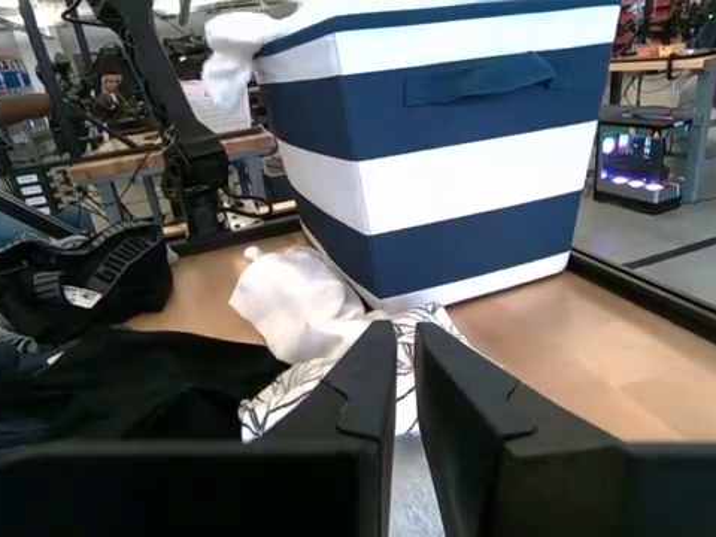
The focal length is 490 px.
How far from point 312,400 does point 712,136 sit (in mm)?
4414

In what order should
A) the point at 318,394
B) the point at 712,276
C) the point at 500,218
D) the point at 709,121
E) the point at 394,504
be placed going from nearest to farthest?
1. the point at 318,394
2. the point at 394,504
3. the point at 500,218
4. the point at 712,276
5. the point at 709,121

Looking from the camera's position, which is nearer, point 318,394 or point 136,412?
point 318,394

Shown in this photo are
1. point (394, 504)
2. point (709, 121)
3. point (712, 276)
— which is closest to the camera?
point (394, 504)

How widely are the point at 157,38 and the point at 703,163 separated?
365.9cm

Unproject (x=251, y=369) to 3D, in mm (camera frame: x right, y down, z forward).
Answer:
(-87, 82, 392)

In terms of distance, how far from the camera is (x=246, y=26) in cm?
49.0

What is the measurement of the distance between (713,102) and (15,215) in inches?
154.55

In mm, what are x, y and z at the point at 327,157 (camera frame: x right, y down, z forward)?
(-28, -102, 443)

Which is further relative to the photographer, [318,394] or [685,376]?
[685,376]

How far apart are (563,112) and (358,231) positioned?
0.717ft

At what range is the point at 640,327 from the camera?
41.6 cm

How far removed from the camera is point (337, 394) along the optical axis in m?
0.070

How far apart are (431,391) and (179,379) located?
33.9cm

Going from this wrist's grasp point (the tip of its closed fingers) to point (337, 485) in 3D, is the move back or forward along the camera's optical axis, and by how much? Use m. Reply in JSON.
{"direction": "back", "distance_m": 0.075}

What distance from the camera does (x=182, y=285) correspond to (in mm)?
639

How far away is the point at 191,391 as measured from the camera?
1.069 ft

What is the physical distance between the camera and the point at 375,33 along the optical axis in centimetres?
35.0

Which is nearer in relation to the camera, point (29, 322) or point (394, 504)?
point (394, 504)

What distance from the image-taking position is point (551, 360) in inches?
15.35

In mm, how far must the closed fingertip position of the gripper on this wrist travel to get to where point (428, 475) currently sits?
207

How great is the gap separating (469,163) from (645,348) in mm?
211

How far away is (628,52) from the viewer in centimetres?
361.7

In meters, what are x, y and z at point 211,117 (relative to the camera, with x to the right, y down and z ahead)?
(-0.716, -0.736, 2.343)

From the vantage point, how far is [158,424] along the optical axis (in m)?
0.300

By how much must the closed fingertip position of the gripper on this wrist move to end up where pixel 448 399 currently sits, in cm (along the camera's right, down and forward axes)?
(0.4, 0.3, -3.0)

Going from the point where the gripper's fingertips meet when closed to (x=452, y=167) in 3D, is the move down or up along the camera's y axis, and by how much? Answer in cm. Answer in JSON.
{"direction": "up", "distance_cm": 10.7}
